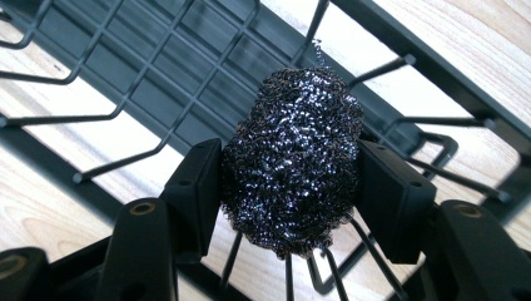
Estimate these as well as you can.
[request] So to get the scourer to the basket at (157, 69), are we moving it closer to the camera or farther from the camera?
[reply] farther
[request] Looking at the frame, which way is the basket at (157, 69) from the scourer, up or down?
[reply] up
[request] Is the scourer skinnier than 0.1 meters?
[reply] Yes.
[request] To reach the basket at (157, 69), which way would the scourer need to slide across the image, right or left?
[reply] left
